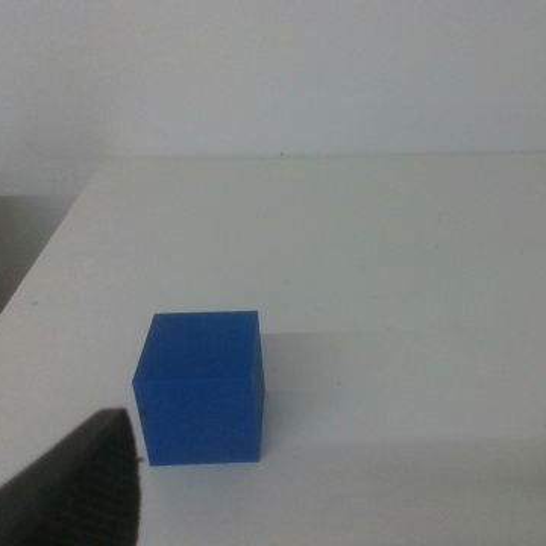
Question: How far forward, along the gripper's axis, is the blue cube from the tips of the jaws? No need to be exact.
Answer: 159 mm

Question: I need to line up with the blue cube. How far sideways? No need to be exact.
Answer: left: 60 mm

